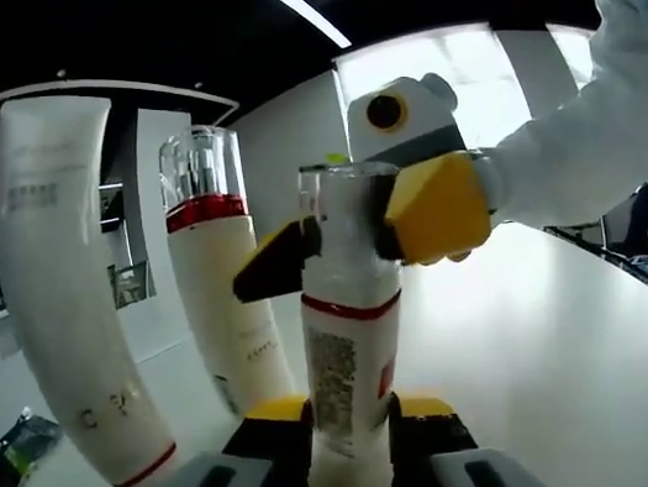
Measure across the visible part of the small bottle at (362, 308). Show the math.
Physical size ≈ 2.9 cm
Edge pixels: (301, 310), (397, 308)
Size in pixels = sqrt((397 - 301)^2 + (310 - 308)^2) = 96 px
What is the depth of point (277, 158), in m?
2.65
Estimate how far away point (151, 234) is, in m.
2.02
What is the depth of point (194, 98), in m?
2.14
